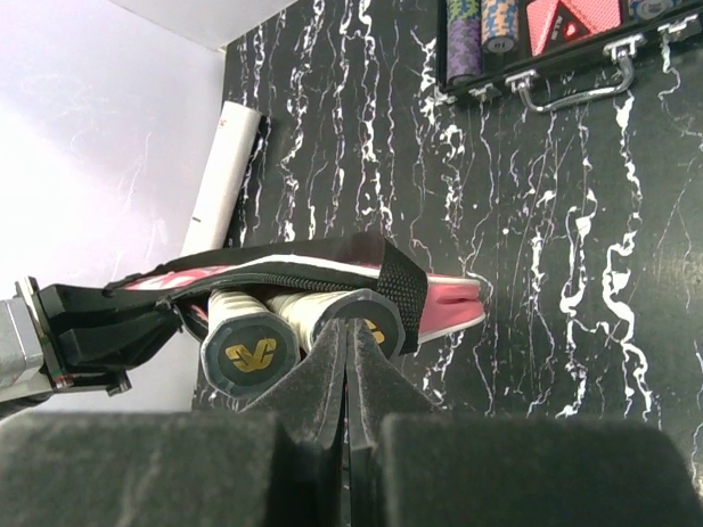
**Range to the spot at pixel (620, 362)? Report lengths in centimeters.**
43.1 cm from the camera.

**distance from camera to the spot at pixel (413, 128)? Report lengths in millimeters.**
The depth is 630 mm.

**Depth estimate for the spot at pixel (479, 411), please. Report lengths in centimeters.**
Approximately 51.6 cm.

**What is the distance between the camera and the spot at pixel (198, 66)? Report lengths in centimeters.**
The depth is 100.2 cm.

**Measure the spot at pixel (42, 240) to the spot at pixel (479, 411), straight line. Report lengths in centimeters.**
Roughly 71.2 cm in a straight line.

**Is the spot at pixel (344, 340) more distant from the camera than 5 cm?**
yes

